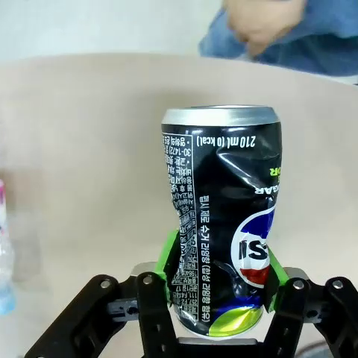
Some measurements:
From the viewpoint of this photo, the spot at pixel [112, 309] is 10.0 centimeters away.
Comparing how far the black can seen at [219, 194] and the spot at pixel [201, 77] are from the camera, the farther is the spot at pixel [201, 77].
The spot at pixel [264, 277] has a depth from the camera of 11.4 centimeters.
In this image, the depth of the spot at pixel [170, 10] is roughly 84.5 centimeters.
